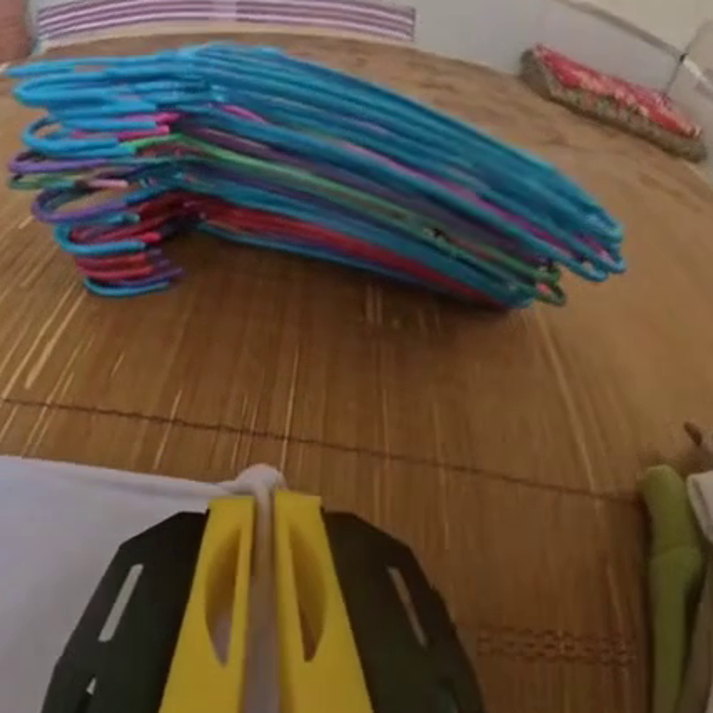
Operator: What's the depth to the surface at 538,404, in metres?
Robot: Somewhere near 0.325 m.
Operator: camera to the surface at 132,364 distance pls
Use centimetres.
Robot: That's 27.3 cm.
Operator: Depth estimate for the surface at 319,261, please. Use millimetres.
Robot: The depth is 398 mm.
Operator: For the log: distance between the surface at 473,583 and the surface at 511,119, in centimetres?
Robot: About 108.2 cm, straight-line.
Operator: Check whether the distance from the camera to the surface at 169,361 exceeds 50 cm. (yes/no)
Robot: No.
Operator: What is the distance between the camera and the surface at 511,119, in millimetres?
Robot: Maybe 1022 mm.
